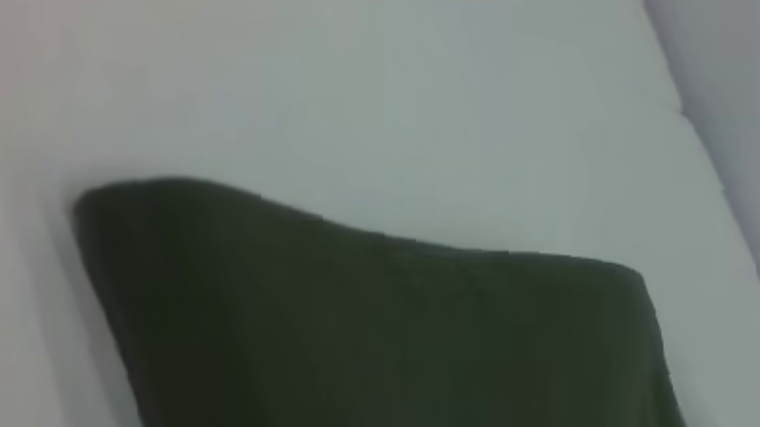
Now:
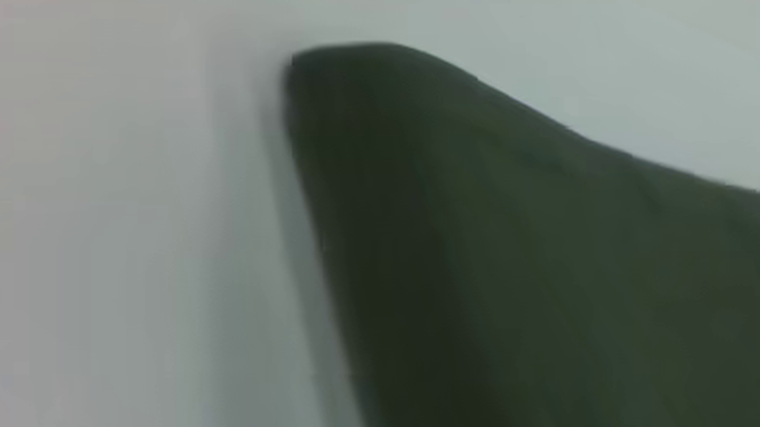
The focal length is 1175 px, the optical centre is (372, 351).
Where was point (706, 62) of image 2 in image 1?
[407, 156]
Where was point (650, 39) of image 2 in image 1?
[353, 126]
